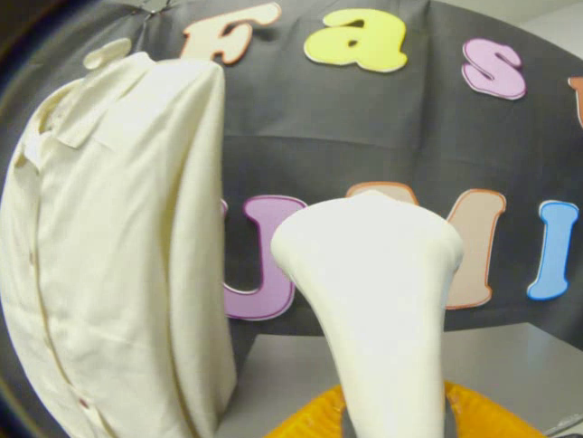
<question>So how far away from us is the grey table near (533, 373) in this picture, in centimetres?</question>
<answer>Roughly 24.6 cm.</answer>
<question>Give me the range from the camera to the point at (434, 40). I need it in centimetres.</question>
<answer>Roughly 56.1 cm.</answer>
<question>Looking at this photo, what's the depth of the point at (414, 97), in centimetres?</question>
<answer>Roughly 56.3 cm.</answer>
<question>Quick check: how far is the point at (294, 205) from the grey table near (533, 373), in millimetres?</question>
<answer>Roughly 517 mm.</answer>
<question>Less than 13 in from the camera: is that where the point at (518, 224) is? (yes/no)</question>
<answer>No.</answer>
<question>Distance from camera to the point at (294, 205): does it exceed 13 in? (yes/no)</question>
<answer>Yes.</answer>
